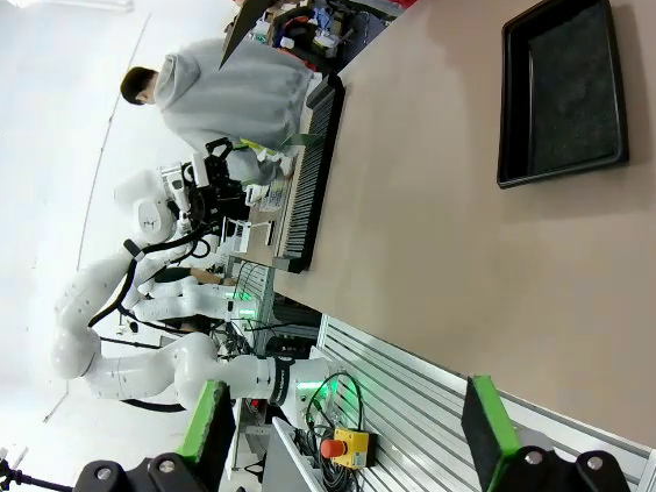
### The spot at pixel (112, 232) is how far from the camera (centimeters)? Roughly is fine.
About 489 cm.

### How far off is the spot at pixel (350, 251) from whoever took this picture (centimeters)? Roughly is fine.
About 74 cm.

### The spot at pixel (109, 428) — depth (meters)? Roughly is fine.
About 4.33 m.

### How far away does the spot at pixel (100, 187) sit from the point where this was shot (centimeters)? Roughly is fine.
About 478 cm.

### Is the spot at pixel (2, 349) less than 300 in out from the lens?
Yes.

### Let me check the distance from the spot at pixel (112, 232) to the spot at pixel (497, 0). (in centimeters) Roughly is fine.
About 536 cm.

